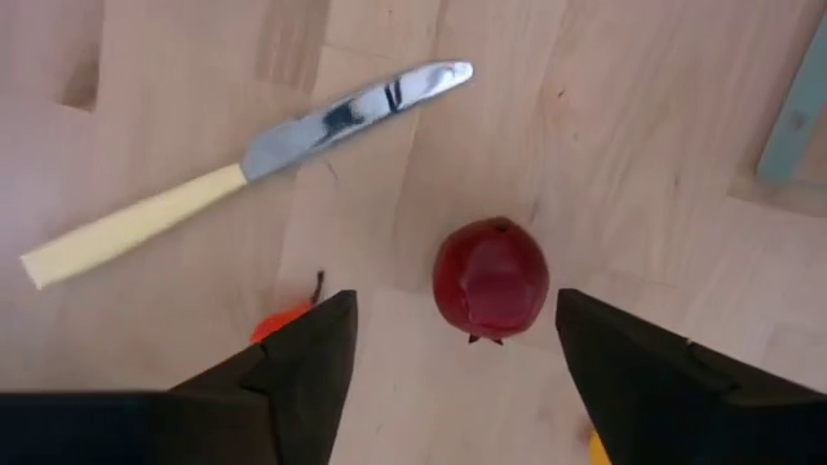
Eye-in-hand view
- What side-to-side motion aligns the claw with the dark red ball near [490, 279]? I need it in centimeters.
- 1.7 cm right.
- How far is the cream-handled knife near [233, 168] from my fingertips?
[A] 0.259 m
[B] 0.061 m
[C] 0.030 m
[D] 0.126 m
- D
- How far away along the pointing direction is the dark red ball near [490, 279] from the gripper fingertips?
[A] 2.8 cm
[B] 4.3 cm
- B
